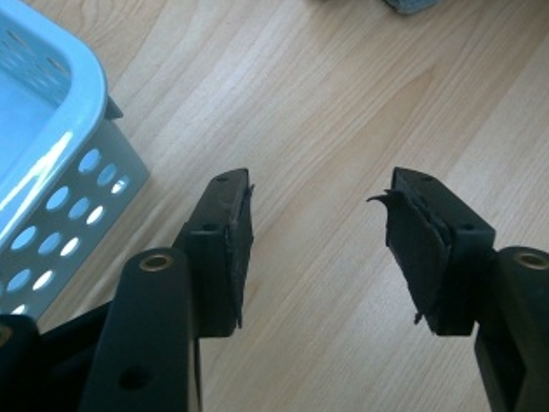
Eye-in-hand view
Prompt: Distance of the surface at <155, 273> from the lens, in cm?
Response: Approx. 7.3 centimeters

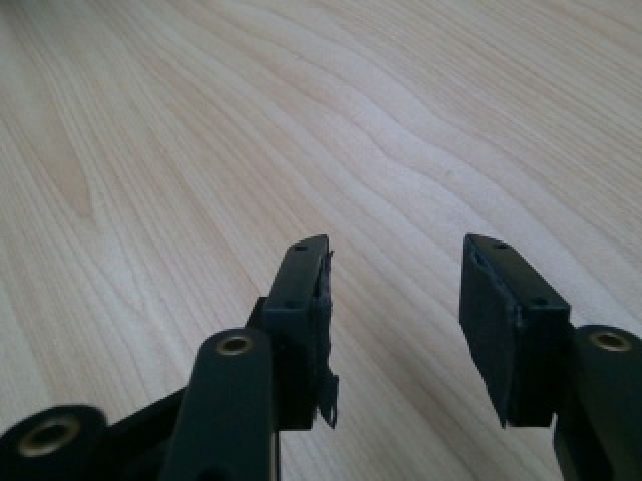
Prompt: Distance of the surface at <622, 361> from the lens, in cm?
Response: Approx. 5.9 centimeters

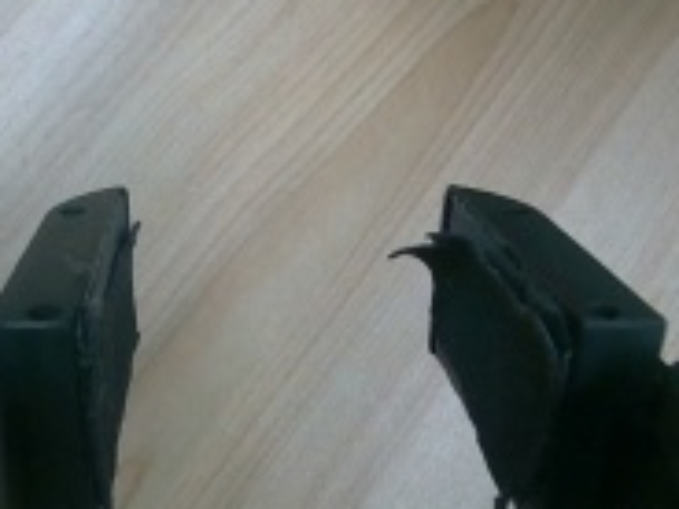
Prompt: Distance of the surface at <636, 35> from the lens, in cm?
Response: Approx. 21.1 centimeters

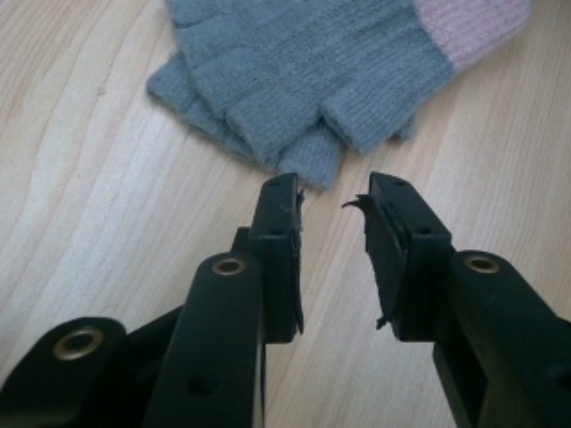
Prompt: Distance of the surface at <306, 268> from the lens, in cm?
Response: Approx. 16.3 centimeters

